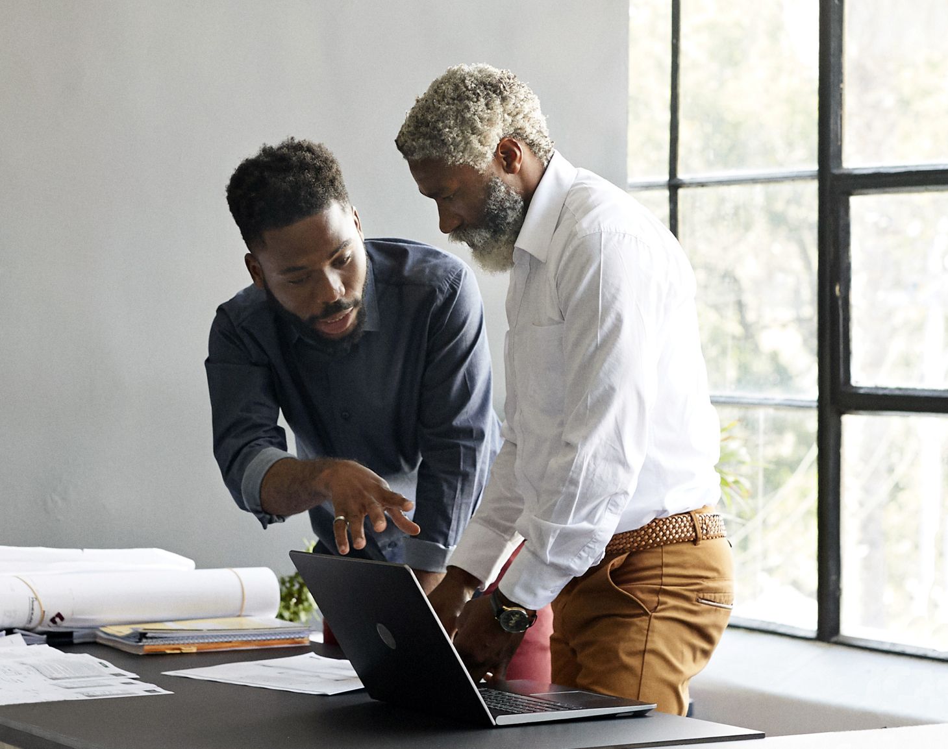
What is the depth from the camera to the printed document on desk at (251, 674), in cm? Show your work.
Edges: (164, 673), (363, 687)
Real size across the view ≈ 26.4 cm
Size in pixels = √((363 - 164)² + (687 - 673)²) = 199 px
Focal length ≈ 2050 px
Depth = focal length × real size / size in pixels = 2050 × 26.4 / 199 = 272.0 cm
